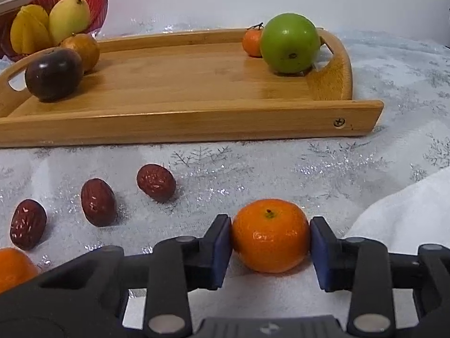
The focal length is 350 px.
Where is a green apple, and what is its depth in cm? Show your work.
Location: (289, 44)
Endpoints: (260, 43), (320, 43)
Span in pixels = 320 - 260 = 60 px
Real span ~ 5.6 cm
Depth = focal length * real span / span in pixels = 350 * 5.6 / 60 = 32.7 cm
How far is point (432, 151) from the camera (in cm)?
23.2
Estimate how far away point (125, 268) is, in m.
0.085
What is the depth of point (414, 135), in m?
0.247
